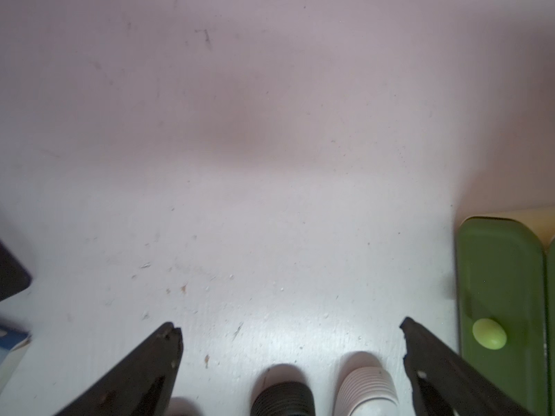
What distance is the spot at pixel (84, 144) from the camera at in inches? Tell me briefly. I'd say 7.3 inches.
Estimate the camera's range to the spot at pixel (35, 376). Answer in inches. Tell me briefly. The depth is 7.3 inches.
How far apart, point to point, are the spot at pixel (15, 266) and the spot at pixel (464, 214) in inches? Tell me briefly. Around 15.9 inches.
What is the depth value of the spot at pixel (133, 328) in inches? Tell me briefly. That's 7.7 inches.
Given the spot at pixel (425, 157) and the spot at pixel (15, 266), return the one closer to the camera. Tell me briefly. the spot at pixel (15, 266)
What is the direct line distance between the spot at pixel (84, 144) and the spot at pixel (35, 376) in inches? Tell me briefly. Close to 6.6 inches.
